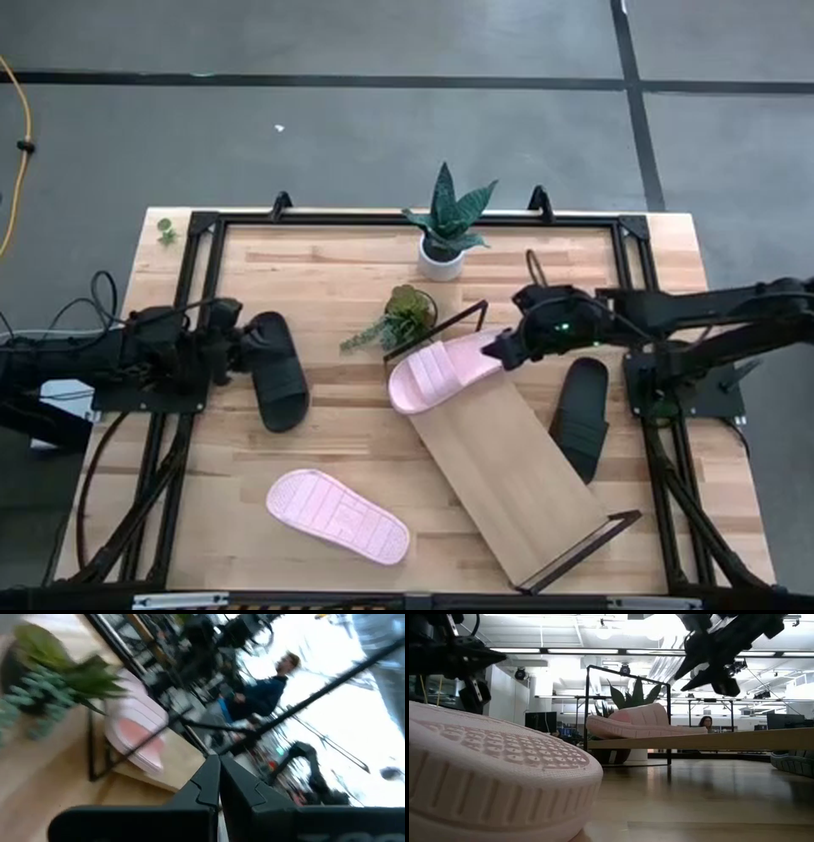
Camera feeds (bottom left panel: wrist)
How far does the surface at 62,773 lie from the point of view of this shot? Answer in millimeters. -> 261 mm.
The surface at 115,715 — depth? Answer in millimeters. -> 303 mm.
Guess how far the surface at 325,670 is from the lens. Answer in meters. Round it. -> 3.54 m.
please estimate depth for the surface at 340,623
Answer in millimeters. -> 3245 mm.
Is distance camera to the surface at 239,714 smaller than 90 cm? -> No.
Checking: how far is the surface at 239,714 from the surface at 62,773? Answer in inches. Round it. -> 85 in.
